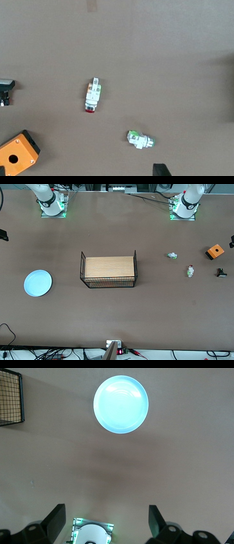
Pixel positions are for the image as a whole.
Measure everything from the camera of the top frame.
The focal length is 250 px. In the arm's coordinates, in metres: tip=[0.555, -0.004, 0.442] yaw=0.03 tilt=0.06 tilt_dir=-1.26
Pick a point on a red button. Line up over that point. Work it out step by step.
Red button: at (92, 96)
Spot straight below the gripper: (89, 74)
Error right in the image ~ 0.009 m
Error up in the image ~ -0.046 m
Image right, in the arm's axes = (cos(yaw), sin(yaw)) = (cos(0.03), sin(0.03)) = (1.000, 0.030)
Image up, in the arm's axes = (-sin(yaw), cos(yaw)) = (-0.030, 1.000)
Move = error right * image right + error up * image up = 0.009 * (1.000, 0.030) + (-0.046) * (-0.030, 1.000) = (0.010, -0.046) m
New position = tip + move = (0.555, -0.004) + (0.010, -0.046) = (0.565, -0.050) m
Distance to move = sqrt(0.010**2 + (-0.046)**2) = 0.047 m
Lined up to begin with (within 0.02 m)? 0.047 >= 0.02, so no
